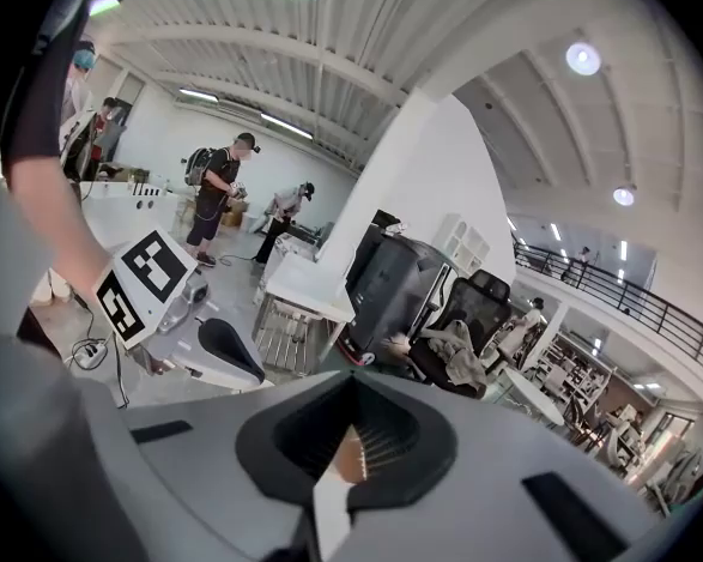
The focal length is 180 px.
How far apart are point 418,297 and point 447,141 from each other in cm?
256.1

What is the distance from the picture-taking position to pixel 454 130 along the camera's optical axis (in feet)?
6.880

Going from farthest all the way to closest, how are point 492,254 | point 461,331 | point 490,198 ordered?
point 492,254, point 490,198, point 461,331

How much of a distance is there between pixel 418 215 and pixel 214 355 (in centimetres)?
276.6

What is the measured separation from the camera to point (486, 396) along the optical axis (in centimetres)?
180.6

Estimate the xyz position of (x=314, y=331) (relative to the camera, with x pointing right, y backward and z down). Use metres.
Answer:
(-0.340, -1.604, 0.459)

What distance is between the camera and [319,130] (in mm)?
3168

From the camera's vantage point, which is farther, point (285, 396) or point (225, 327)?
point (225, 327)

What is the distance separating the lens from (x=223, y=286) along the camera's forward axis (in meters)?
1.855

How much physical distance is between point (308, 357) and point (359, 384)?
1.346 meters

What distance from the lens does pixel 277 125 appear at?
3.709 meters

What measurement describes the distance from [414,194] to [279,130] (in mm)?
4143

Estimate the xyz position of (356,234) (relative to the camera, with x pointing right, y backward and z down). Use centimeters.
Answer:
(4.0, -153.0, -40.2)

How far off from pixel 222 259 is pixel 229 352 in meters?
2.838

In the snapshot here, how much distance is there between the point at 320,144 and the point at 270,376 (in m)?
5.221

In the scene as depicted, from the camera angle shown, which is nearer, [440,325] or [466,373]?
[466,373]

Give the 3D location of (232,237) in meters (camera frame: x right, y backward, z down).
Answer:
(-2.449, -3.334, -0.896)

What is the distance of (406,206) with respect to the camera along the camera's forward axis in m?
2.381

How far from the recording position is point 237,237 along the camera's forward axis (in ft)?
11.358

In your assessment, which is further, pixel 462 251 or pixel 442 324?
pixel 462 251

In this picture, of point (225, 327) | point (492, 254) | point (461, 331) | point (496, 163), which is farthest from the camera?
point (496, 163)

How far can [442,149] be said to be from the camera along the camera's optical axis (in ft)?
7.180

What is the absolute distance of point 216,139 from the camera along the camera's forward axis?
3.462m
